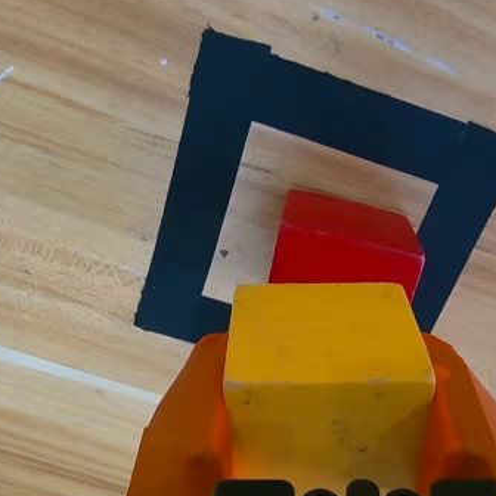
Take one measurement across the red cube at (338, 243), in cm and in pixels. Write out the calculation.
Real size ≈ 3.9 cm
Edge pixels: (278, 235), (424, 256)
Apparent size = √((424 - 278)² + (256 - 235)²) = 148 px
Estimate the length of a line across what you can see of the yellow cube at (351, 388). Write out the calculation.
Real size ≈ 4.2 cm
Edge pixels: (223, 391), (436, 387)
Apparent size = √((436 - 223)² + (391 - 387)²) = 213 px
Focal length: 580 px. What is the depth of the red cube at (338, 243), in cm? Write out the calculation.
Depth = focal length × real size / apparent size = 580 × 3.9 / 148 = 15.3 cm
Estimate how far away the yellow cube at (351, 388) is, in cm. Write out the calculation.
Depth = focal length × real size / apparent size = 580 × 4.2 / 213 = 11.4 cm
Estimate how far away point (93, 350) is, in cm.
21.8
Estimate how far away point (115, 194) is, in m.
0.19
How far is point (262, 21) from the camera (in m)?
0.17
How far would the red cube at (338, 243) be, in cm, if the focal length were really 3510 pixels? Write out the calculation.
Depth = focal length × real size / apparent size = 3510 × 3.9 / 148 = 92.5 cm
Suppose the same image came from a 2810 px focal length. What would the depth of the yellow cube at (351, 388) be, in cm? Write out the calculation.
Depth = focal length × real size / apparent size = 2810 × 4.2 / 213 = 55.4 cm
